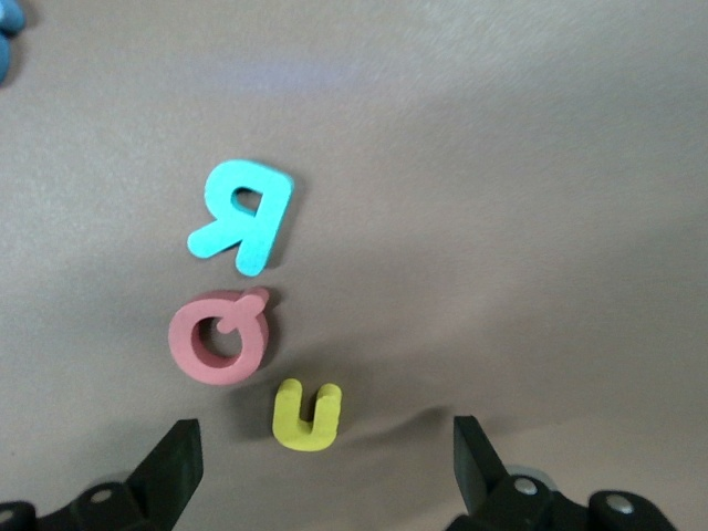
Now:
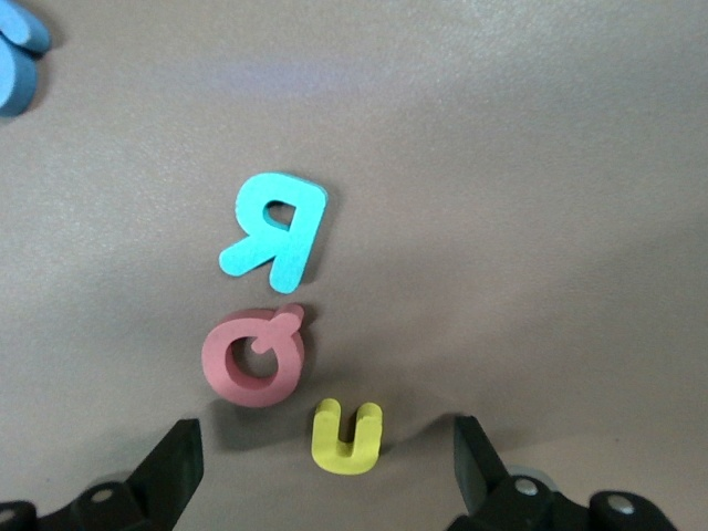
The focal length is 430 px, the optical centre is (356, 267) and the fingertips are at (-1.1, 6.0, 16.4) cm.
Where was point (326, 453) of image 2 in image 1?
[287, 431]
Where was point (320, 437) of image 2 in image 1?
[281, 415]
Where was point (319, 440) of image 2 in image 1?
[280, 418]
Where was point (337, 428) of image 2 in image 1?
[299, 407]
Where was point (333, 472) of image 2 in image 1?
[293, 449]
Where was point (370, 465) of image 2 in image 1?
[328, 442]
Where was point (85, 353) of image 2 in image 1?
[53, 329]
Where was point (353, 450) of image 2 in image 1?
[313, 428]
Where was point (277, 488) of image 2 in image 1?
[243, 468]
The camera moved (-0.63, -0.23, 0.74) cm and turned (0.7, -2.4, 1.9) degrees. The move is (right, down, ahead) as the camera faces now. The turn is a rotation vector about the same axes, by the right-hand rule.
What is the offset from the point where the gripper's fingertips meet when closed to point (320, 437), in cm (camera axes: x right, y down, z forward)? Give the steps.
Same point in image 1: (281, 415)
Lens distortion: small
With the camera's turn undone = (281, 415) rotated by (-0.7, 2.4, -1.9) degrees = (304, 422)
Disparity in x = 304 - 320 = -16 px
Pixels from centre = 304 - 356 = -52 px
Depth = (focal length * move right - pixels from centre * move ahead) / disparity = (430 * (-0.63) - (-52) * 0.74) / (-16) = (-270.9 - (-38.48)) / (-16) = -232.42 / (-16) = 14.5 cm
Right of the camera = (x - centre x) * depth / focal length = (320 - 356) * 14.5 / 430 = -1.2 cm
Down from the camera = (y - centre y) * depth / focal length = (437 - 267) * 14.5 / 430 = 5.7 cm
Offset = (right, down, depth) - fingertips = (-1.2, 5.7, 14.5) - (-1.1, 6.0, 16.4) = (-0.1, -0.3, -1.9) cm
Is that point where the fingertips would close? yes
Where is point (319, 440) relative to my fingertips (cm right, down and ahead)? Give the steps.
Same point in image 1: (280, 418)
Lens distortion: small
With the camera's turn undone = (280, 418) rotated by (-0.7, 2.4, -1.9) degrees = (303, 425)
Disparity in x = 303 - 319 = -16 px
Pixels from centre = 303 - 356 = -53 px
Depth = (focal length * move right - pixels from centre * move ahead) / disparity = (430 * (-0.63) - (-53) * 0.74) / (-16) = (-270.9 - (-39.22)) / (-16) = -231.68 / (-16) = 14.5 cm
Right of the camera = (x - centre x) * depth / focal length = (319 - 356) * 14.5 / 430 = -1.2 cm
Down from the camera = (y - centre y) * depth / focal length = (440 - 267) * 14.5 / 430 = 5.8 cm
Offset = (right, down, depth) - fingertips = (-1.2, 5.8, 14.5) - (-1.1, 6.0, 16.4) = (-0.1, -0.2, -1.9) cm
Is that point where the fingertips would close? yes
